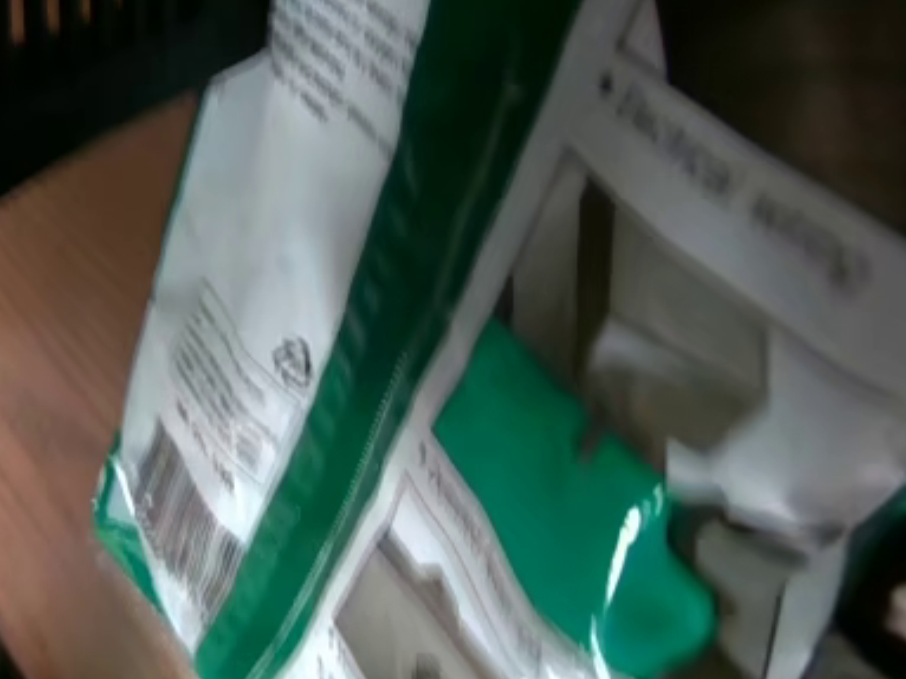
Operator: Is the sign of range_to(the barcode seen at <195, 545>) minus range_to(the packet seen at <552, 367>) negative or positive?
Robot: positive
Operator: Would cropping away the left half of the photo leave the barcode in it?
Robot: no
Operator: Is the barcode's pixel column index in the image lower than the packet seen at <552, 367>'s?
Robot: yes
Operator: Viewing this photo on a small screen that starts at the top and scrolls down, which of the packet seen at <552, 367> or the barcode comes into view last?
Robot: the barcode
